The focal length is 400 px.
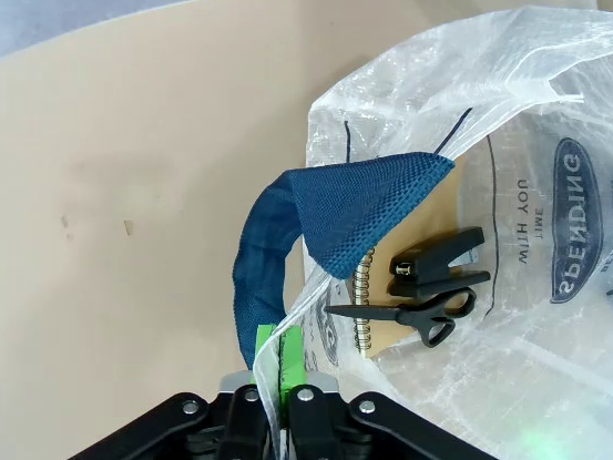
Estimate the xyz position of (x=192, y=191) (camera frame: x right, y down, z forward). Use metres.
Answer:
(-0.067, -0.023, 0.229)

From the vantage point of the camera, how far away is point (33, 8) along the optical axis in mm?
717

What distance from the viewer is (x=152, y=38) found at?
215mm

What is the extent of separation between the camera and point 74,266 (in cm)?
21.2

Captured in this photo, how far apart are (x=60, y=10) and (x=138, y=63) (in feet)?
2.762

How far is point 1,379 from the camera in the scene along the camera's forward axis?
0.654 feet

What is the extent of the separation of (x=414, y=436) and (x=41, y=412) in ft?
0.815

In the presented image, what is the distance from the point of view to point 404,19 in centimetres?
26.3

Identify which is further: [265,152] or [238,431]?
[265,152]

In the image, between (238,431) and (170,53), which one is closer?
(238,431)

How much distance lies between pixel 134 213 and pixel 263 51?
12.8cm

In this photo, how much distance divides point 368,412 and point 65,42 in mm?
256

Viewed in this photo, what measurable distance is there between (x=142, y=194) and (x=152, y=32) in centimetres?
10.2

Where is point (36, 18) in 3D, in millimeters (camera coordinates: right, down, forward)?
(-656, -526, 722)

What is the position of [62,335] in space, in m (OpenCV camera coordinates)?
(-0.152, 0.065, 0.211)

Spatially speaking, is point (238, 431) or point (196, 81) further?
point (196, 81)

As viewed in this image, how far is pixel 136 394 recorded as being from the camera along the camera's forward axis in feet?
0.740

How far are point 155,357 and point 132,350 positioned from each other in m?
0.015

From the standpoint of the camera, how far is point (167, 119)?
222mm

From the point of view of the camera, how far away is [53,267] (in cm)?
20.8

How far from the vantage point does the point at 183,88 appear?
223 millimetres
